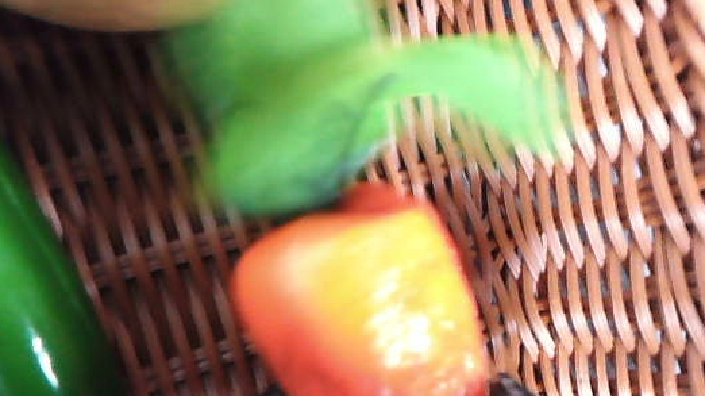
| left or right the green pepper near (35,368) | Left |
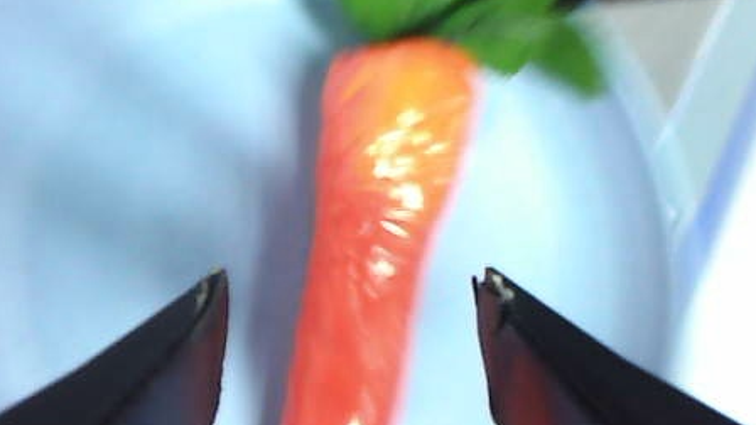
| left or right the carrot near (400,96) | Right |
